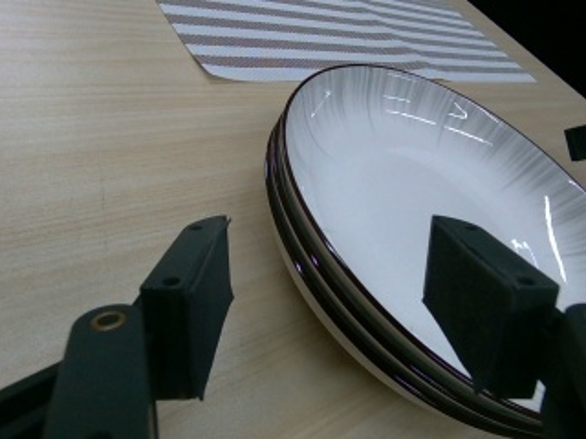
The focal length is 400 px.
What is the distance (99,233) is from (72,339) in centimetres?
9.2

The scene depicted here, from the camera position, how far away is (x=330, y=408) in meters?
0.138

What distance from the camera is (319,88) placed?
0.610 ft

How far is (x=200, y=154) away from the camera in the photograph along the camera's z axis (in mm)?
190

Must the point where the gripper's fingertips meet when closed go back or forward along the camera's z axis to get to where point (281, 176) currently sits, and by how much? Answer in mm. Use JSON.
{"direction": "forward", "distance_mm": 27}

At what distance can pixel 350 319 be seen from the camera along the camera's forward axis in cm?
12.0

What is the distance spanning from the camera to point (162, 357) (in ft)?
0.241

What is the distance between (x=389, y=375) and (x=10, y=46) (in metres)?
0.216

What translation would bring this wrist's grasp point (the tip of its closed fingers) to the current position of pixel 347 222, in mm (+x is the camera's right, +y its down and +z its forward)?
(15, -6, 79)

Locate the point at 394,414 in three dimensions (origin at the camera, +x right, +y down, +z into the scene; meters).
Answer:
(0.038, 0.072, 0.146)

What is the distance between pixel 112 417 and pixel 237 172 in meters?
0.150

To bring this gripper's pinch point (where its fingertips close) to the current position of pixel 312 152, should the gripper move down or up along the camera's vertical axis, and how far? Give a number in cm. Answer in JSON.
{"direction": "up", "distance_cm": 3.9}

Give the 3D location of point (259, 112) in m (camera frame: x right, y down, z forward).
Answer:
(-0.019, -0.061, 0.228)

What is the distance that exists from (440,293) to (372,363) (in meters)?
0.040

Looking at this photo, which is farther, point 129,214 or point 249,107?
point 249,107

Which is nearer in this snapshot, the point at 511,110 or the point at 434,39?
the point at 511,110

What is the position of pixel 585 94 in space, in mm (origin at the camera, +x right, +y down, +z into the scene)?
(463, -199, 618)

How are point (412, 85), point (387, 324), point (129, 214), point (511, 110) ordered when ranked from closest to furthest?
point (387, 324) < point (129, 214) < point (412, 85) < point (511, 110)

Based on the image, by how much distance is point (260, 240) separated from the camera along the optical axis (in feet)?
0.565

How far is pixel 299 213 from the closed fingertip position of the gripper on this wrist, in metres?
0.020

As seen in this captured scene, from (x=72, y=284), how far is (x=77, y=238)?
1.8cm

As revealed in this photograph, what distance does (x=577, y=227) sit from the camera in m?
0.213

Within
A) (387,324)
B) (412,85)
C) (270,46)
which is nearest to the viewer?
(387,324)

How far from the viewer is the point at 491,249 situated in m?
0.080

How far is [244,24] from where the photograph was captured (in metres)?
0.283

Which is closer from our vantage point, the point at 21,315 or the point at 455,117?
the point at 21,315

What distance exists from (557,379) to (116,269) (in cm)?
13.1
